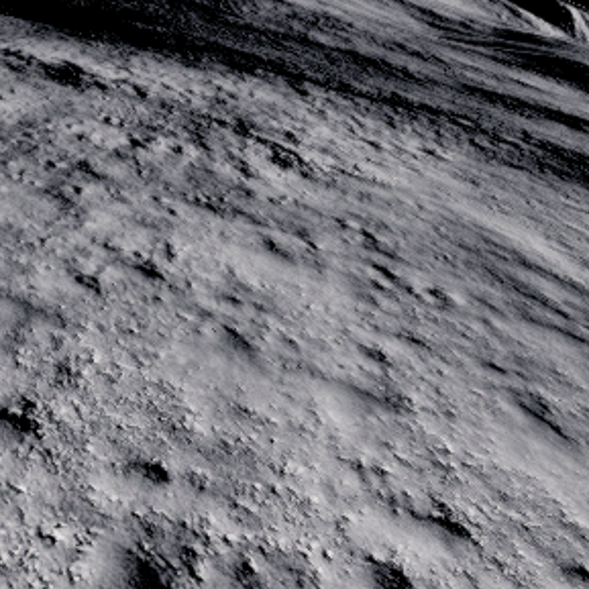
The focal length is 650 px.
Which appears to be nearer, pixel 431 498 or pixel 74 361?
pixel 431 498

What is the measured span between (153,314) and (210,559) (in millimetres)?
4163

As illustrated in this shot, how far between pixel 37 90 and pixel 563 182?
72.2ft

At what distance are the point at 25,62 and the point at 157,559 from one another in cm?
2805

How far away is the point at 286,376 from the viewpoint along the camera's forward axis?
8.13 m

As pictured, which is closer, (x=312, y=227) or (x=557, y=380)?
(x=557, y=380)

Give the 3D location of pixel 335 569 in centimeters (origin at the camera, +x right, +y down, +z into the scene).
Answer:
(35, 226, 541)

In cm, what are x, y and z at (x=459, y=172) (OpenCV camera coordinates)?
(677, -499, 2594)

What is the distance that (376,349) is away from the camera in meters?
9.44

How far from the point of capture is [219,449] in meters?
6.50

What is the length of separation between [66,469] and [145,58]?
36.9 m

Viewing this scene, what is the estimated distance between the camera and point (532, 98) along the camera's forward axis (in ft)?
184

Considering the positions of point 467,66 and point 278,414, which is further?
point 467,66

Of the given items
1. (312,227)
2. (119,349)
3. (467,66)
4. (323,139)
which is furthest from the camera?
(467,66)

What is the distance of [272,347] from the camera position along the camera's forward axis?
8741 mm

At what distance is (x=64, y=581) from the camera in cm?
475

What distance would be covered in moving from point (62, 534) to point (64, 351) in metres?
2.75

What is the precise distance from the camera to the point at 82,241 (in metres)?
10.5

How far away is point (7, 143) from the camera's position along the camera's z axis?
48.8ft

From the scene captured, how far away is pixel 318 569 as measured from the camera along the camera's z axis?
537cm

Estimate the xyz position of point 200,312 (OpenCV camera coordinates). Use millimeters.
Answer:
(-1263, 245, 9174)

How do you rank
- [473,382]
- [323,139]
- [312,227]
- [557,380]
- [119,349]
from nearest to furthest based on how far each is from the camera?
[119,349], [473,382], [557,380], [312,227], [323,139]

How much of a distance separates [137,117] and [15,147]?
7.24m
